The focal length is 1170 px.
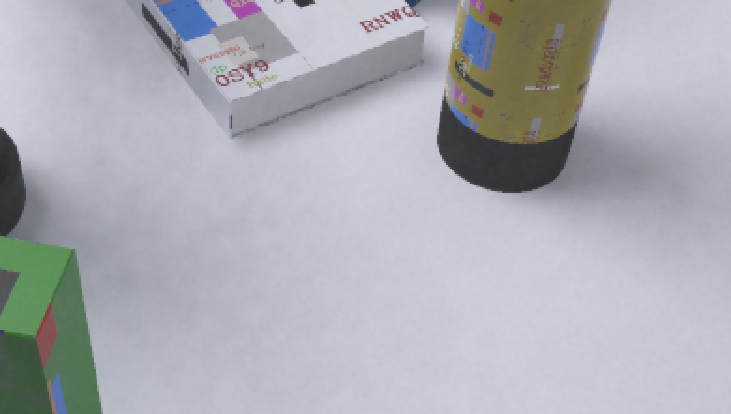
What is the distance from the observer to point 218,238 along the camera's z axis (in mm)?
634

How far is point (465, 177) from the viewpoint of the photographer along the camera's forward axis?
674mm

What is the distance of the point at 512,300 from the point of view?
0.62 m

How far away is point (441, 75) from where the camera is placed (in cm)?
73.3

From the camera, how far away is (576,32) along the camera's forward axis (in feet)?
1.93

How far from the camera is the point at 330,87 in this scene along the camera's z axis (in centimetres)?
70.6

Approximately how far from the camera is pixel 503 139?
0.64 meters

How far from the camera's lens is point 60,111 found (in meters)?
0.69
